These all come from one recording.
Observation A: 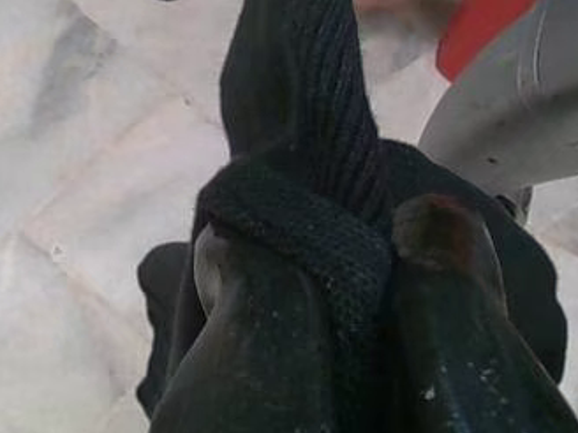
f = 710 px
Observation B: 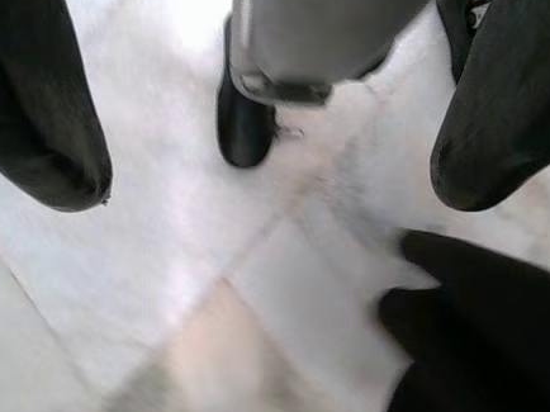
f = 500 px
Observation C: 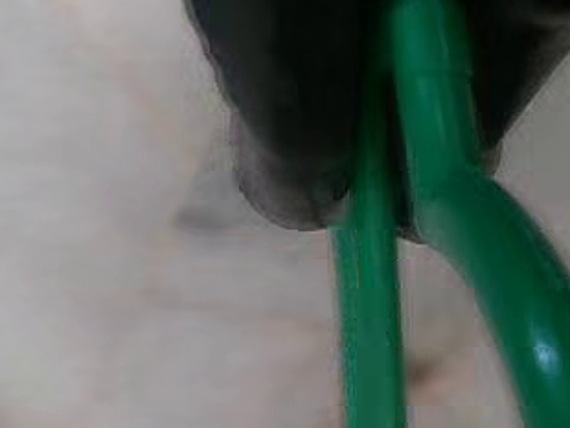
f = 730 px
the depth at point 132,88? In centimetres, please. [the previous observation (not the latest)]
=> It's 60.0cm away.
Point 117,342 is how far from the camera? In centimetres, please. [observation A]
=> It's 80.6cm away.
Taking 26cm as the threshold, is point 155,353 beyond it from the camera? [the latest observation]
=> yes
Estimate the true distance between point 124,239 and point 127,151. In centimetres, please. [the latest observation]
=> My estimate is 7.6cm.
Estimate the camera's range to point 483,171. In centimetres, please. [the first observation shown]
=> That's 42.0cm.
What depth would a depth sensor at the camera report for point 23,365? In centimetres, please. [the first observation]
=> 79.3cm from the camera.
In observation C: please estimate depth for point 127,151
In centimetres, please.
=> 62.9cm, roughly.
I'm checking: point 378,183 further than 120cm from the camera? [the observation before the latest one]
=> no
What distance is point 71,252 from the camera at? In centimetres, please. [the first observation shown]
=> Looks like 84.0cm.
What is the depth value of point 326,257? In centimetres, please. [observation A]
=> That's 7.4cm.
